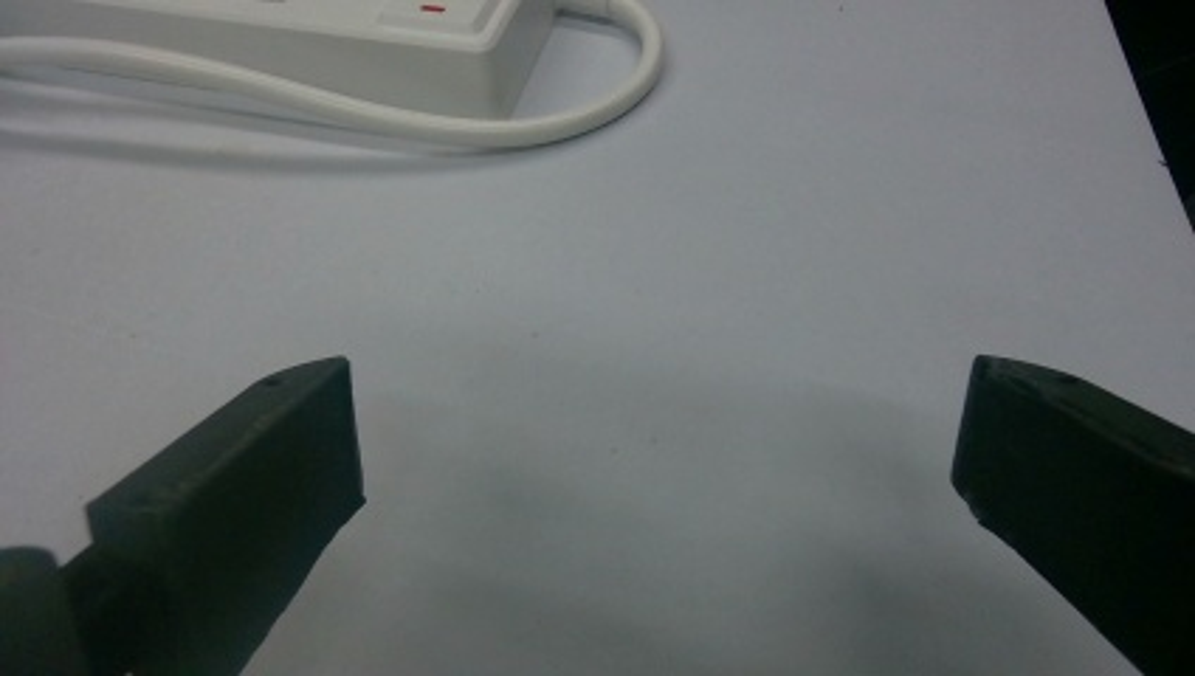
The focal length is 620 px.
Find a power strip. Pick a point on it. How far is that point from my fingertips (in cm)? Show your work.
Where the fingertips would meet: at (644, 373), depth: about 11.2 cm
Power strip: at (395, 66), depth: about 16.4 cm
Ahead = object depth - fingertip depth = 16.4 - 11.2 = 5.2 cm
Right of the fingertips: about -6.3 cm
Down from the fingertips: about -7.9 cm
Straight-line distance = sqrt(ahead^2 + right^2 + down^2) = sqrt(5.2^2 + (-6.3)^2 + (-7.9)^2) = 11.4 cm
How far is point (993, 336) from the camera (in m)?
0.138
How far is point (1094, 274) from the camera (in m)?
0.149
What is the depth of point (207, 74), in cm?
15.4
